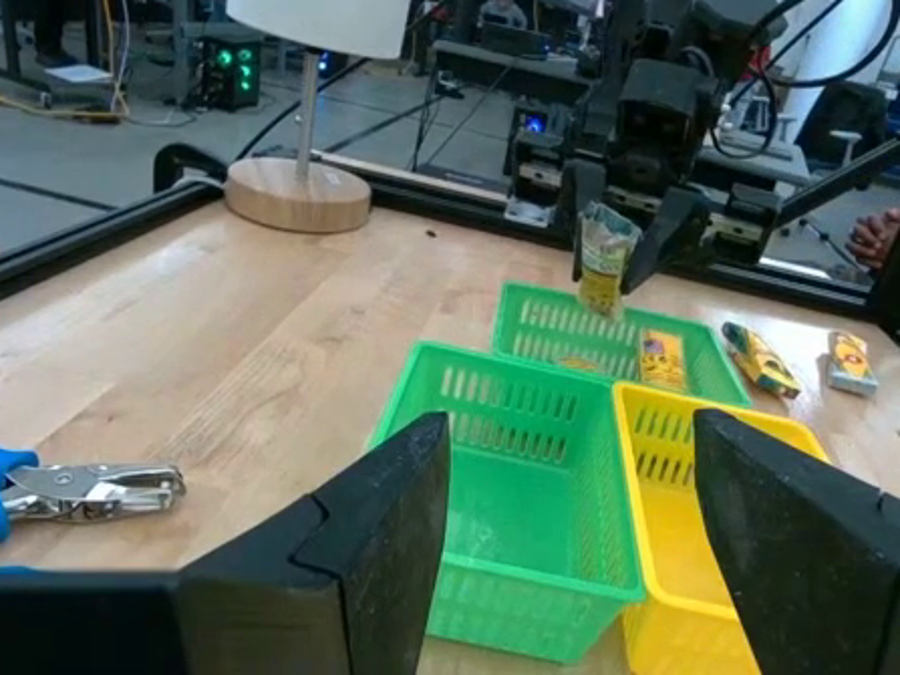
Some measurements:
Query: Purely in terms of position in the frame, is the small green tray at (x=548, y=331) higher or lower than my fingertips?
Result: Higher.
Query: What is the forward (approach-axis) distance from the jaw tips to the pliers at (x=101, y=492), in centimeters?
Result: Approx. 13.4 centimeters.
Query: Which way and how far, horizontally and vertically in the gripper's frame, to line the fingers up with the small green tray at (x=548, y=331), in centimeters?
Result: 1.9 centimeters to the right; 11.2 centimeters down.
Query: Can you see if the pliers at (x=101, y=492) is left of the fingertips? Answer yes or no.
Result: Yes.
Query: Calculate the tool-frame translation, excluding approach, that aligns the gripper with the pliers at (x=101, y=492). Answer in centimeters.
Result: 18.1 centimeters to the left; 10.5 centimeters down.
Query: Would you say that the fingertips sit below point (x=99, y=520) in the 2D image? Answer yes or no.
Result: No.
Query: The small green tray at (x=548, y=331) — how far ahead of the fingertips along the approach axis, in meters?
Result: Approx. 0.344 meters.
